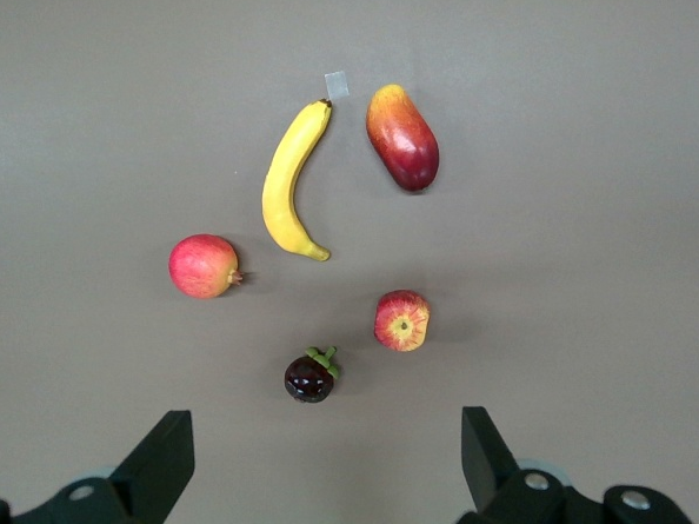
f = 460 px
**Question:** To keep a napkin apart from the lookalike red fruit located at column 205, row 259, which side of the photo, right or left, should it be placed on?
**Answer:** right

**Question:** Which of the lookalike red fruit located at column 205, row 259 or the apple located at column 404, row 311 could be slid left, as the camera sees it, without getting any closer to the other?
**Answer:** the lookalike red fruit

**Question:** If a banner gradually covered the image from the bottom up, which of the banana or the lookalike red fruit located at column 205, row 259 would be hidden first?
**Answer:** the lookalike red fruit

